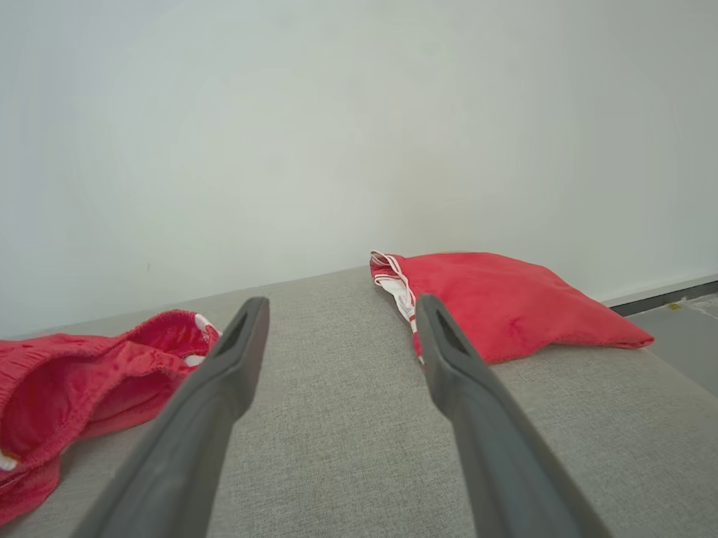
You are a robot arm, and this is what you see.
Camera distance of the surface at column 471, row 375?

~8.0cm

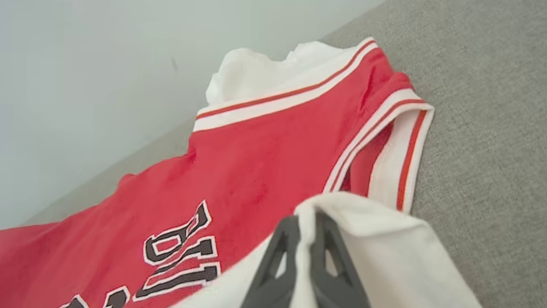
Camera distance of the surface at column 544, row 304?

~12.6cm

